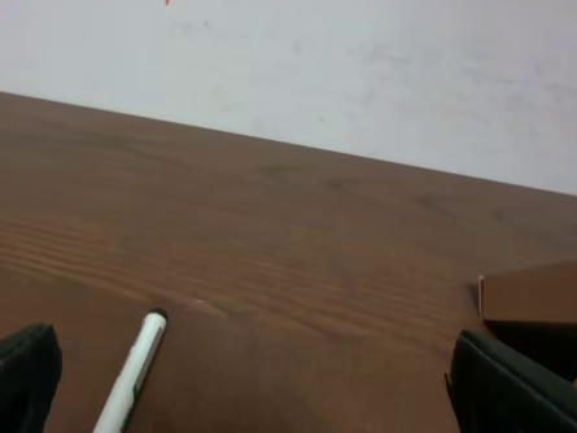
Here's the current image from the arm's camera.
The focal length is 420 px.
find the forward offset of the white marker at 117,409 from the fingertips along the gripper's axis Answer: Something like 9.2 cm.
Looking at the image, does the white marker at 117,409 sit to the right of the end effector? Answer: no
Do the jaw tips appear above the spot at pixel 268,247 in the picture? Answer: No.
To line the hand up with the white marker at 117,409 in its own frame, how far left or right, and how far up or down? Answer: It's 7.6 cm left and 14.1 cm down.
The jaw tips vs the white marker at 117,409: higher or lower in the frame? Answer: The jaw tips are higher in the frame.
